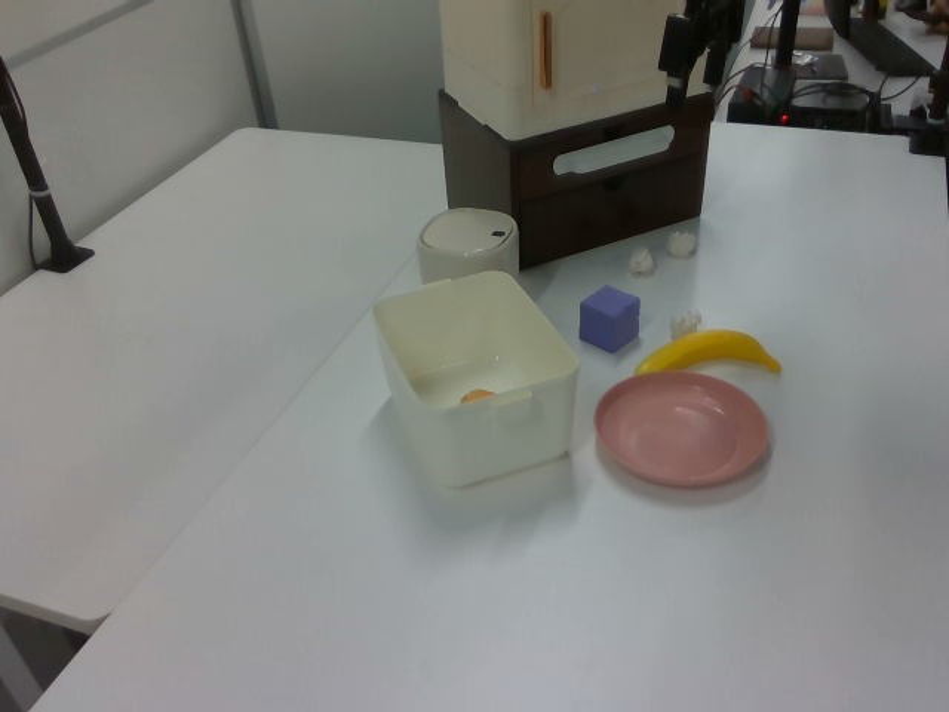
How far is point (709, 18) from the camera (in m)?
0.991
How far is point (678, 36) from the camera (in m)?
0.967
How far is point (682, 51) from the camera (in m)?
0.971
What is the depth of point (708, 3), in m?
0.974
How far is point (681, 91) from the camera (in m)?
1.017
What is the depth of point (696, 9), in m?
0.973
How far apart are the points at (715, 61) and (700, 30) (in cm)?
9.5
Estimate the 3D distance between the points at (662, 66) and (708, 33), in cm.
6.2
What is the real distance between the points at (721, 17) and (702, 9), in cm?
4.3
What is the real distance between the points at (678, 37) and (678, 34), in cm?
0.3
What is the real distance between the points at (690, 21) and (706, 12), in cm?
3.8
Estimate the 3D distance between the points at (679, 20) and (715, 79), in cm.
14.5
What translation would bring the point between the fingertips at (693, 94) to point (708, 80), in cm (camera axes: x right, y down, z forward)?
2.5, -2.4, 2.8
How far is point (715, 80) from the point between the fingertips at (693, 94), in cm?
4.4
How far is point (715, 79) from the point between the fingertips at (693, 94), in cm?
4.5
